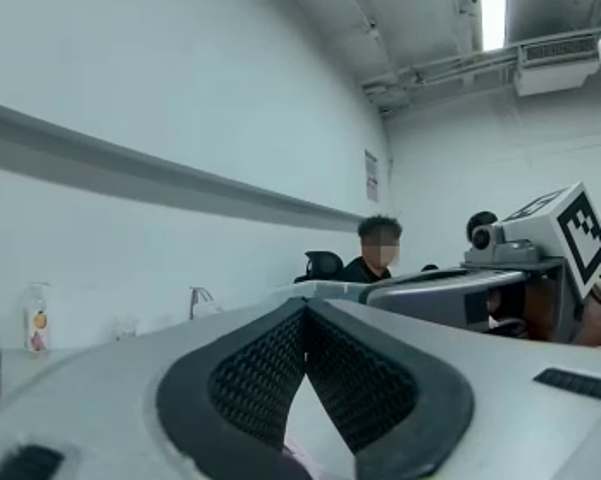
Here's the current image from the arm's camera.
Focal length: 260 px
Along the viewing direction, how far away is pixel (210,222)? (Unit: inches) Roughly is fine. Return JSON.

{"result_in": 50}

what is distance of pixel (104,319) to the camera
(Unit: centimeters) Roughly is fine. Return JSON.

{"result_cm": 87}

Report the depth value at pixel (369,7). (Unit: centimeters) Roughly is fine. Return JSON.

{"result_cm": 163}

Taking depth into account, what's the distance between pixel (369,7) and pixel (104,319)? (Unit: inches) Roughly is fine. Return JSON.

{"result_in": 109}

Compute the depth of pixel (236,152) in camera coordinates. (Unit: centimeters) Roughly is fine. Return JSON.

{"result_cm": 119}

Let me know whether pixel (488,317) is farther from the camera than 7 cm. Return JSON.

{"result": true}

